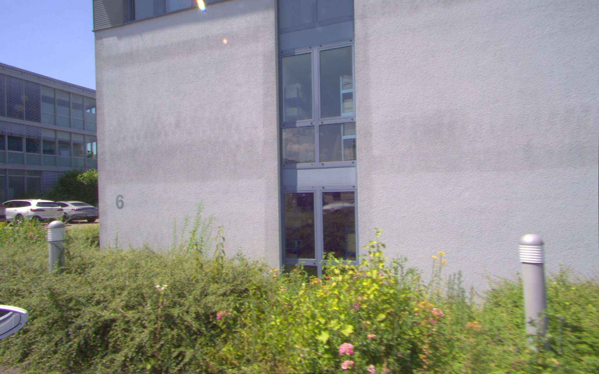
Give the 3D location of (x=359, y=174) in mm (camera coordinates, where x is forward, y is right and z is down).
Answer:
(6769, 1315, -400)

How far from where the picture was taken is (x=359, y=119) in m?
6.75

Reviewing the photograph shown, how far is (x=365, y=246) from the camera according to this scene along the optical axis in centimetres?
674

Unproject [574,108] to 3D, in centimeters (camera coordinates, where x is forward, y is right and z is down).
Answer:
(559, 501, -147)

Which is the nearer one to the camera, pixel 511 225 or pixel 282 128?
pixel 511 225

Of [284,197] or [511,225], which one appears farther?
[284,197]

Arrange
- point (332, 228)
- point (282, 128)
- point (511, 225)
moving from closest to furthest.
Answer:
point (511, 225) → point (282, 128) → point (332, 228)

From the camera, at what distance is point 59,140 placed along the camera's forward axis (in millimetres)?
27874

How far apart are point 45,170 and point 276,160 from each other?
29145mm

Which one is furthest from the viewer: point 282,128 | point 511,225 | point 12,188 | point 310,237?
point 12,188

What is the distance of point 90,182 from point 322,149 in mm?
25961

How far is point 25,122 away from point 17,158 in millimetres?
2939

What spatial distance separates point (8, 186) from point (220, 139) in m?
27.1

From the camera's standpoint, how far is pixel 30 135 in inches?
1015

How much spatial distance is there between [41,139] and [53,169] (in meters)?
2.79

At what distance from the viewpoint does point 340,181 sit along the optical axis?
7.07 metres

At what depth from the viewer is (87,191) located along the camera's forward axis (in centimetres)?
2612

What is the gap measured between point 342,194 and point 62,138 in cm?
3337

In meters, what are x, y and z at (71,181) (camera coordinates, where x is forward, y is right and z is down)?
(25.65, -19.15, -0.94)

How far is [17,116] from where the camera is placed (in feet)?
82.6

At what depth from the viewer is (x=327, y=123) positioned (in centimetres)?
713

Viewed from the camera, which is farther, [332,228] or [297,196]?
[332,228]

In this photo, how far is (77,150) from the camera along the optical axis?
33629mm
